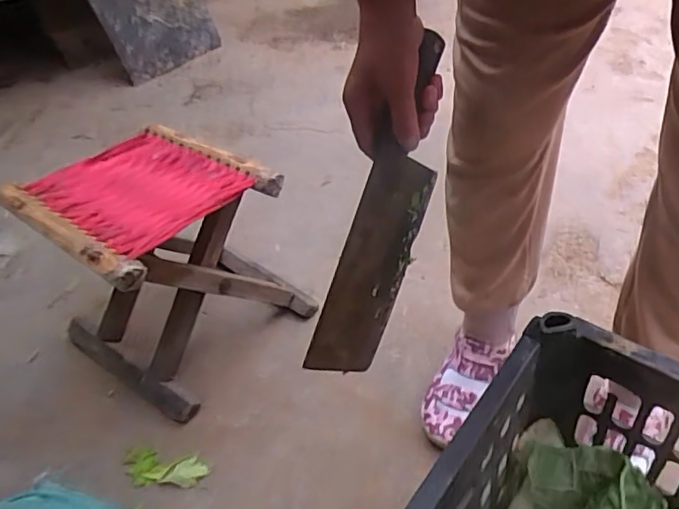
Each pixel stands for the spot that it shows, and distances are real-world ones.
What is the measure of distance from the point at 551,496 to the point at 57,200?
0.729 metres

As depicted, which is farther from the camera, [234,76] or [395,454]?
[234,76]

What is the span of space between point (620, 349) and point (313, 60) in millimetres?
1642

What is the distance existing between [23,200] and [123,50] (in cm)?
109.2

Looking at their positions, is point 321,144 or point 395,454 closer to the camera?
point 395,454

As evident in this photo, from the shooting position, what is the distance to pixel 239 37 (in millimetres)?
1951

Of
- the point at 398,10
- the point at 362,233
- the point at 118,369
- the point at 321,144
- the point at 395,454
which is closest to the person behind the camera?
the point at 398,10

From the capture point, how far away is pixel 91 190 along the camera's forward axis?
849 millimetres

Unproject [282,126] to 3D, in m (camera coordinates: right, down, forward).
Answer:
(-0.137, -0.323, 1.412)

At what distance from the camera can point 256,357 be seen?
951mm

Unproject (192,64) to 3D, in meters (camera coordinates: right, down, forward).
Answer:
(-0.480, -0.638, 1.913)

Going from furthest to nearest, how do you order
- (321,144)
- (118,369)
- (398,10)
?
(321,144)
(118,369)
(398,10)

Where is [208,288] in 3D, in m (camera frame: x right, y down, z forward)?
(-0.185, 0.048, 0.842)

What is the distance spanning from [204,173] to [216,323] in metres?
0.274

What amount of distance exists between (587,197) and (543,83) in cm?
67.0

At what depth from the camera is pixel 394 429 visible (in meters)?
0.811

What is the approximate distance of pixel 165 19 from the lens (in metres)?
1.866

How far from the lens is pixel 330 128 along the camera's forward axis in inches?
55.98

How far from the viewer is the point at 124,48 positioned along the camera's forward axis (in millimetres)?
1776

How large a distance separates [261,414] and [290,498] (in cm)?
14.2

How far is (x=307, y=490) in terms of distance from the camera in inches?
30.36

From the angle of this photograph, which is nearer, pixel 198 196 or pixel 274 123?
pixel 198 196

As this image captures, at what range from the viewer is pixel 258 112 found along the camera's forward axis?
154.6cm
